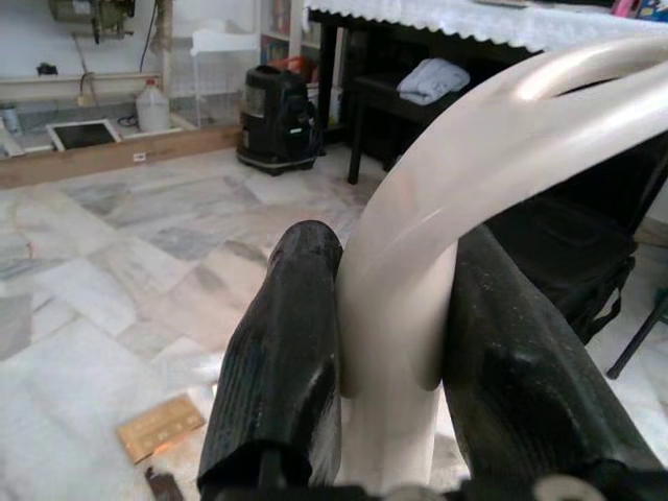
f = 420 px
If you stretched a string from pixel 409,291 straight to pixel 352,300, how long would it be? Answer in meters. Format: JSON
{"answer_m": 0.010}
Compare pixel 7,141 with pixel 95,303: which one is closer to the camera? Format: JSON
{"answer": "pixel 95,303"}
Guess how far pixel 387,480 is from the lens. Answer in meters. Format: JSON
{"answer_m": 0.089}
